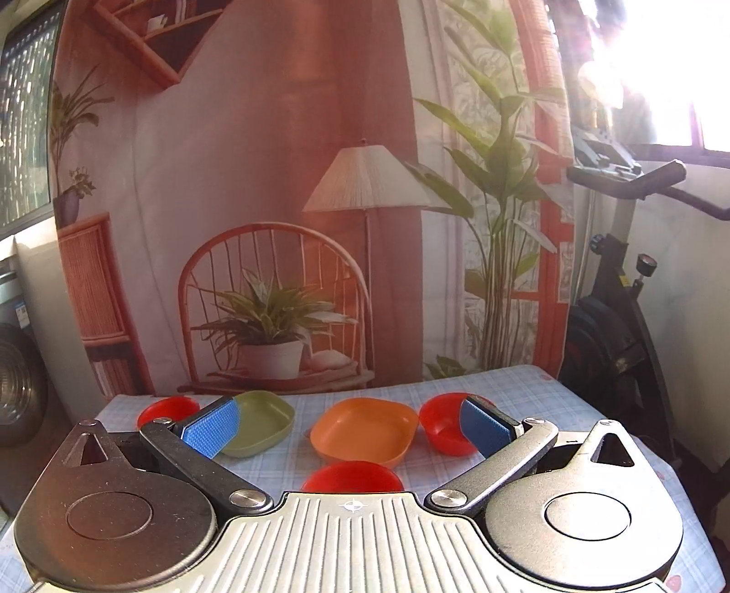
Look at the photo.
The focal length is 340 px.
| the spot at pixel (637, 286) depth | 0.588 m |
| distance between the spot at pixel (467, 272) and the spot at pixel (304, 251) | 0.344 m |
| sensor-to-spot at pixel (120, 145) distance | 0.546 m |
| distance from camera to the spot at pixel (304, 251) | 0.658 m |
| nearest to cam (the spot at pixel (467, 272)|the spot at pixel (412, 101)) | The spot at pixel (412, 101) |
| distance camera to the spot at pixel (587, 303) | 0.772 m |
| depth at the spot at pixel (390, 310) | 0.723 m |
